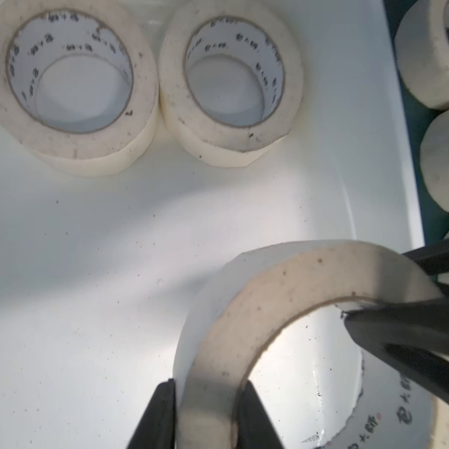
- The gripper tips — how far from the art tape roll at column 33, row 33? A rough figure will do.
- 9 in
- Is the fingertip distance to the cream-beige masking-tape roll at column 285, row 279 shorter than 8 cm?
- Yes
